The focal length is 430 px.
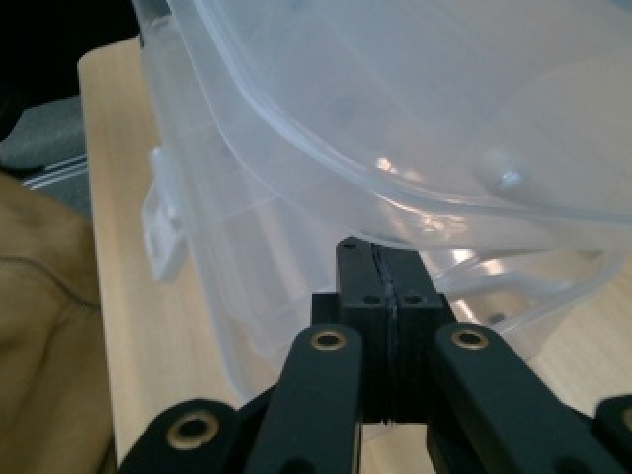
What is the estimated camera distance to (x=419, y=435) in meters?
0.239

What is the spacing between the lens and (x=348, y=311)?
0.270 ft

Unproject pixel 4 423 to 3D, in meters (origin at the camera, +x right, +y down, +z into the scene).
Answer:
(-0.177, 0.106, 0.251)

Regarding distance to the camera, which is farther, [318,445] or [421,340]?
[421,340]

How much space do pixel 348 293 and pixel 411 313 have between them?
1.3cm

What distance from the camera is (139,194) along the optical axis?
0.389 metres

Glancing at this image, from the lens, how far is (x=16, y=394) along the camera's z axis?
0.260m

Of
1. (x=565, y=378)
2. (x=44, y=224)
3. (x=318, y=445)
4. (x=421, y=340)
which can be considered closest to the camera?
(x=318, y=445)

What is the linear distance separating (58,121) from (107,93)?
1.275 metres

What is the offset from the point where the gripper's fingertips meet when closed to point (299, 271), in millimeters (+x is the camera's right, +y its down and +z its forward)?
(-26, 16, 201)

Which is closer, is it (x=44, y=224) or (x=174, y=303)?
(x=174, y=303)

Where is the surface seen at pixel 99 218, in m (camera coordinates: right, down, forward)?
(-0.186, -0.016, 0.377)

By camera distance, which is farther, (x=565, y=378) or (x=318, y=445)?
(x=565, y=378)

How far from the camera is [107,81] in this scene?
1.662ft

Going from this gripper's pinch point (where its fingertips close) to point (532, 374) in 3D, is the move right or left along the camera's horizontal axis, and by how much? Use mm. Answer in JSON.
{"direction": "right", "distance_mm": 18}

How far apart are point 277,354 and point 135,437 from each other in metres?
0.097

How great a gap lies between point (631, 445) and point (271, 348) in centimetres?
25.1

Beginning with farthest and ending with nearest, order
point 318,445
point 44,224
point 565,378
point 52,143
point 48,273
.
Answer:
point 52,143 > point 44,224 > point 48,273 > point 565,378 > point 318,445

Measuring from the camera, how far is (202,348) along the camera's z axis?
28.9cm

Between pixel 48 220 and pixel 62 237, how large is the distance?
24 mm

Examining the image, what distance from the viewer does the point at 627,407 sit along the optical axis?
2.16 inches

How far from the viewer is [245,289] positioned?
31.2 centimetres

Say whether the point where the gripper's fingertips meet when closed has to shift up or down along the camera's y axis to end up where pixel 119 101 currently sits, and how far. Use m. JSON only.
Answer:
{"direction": "up", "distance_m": 0.157}

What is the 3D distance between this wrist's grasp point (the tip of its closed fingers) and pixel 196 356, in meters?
0.210

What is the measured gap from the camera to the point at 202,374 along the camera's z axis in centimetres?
27.8

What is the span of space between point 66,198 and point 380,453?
1318mm

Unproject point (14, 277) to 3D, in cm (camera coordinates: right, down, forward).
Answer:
(-19.5, 2.6, 28.6)
